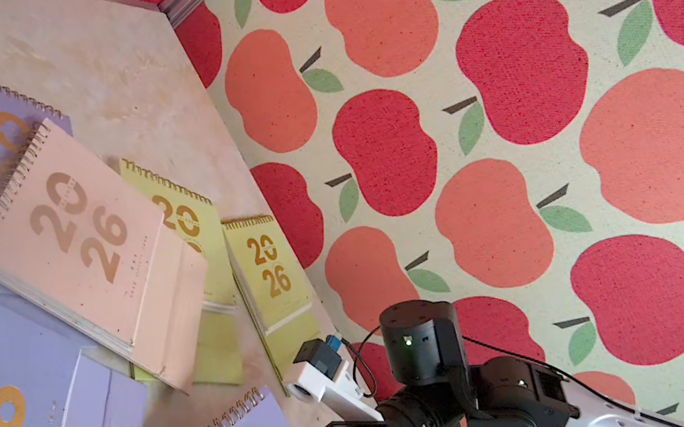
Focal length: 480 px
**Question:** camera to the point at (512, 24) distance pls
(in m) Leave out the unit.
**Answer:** 0.71

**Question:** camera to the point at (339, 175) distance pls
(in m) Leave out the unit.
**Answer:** 0.81

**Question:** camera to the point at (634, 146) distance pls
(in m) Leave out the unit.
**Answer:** 0.71

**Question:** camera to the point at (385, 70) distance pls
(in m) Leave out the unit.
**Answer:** 0.76

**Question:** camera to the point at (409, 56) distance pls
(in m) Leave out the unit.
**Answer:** 0.75

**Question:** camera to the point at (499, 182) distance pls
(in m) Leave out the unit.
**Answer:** 0.76

